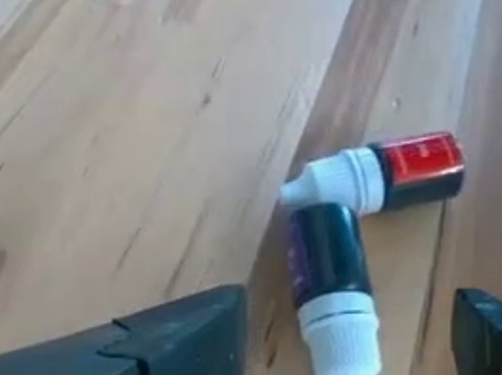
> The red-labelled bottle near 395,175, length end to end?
About 49 mm
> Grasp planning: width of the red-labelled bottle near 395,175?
About 17 mm
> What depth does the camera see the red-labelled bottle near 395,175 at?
About 160 mm
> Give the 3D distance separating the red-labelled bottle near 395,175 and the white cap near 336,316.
About 43 mm
